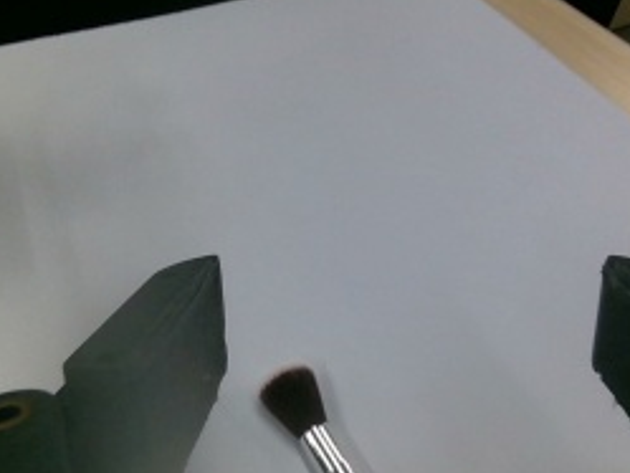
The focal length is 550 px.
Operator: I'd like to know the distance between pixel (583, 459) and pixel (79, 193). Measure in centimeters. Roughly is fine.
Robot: Straight line: 31 cm.
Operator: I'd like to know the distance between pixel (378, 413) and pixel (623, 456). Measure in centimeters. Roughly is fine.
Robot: Straight line: 10 cm.
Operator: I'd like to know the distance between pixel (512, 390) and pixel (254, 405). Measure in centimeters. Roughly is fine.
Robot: Straight line: 11 cm.
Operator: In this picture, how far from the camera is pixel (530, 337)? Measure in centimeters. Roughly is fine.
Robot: Roughly 25 cm.
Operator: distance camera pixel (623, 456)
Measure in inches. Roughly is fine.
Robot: I'd estimate 8 in.
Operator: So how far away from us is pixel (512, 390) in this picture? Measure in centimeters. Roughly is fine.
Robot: 23 cm, roughly.
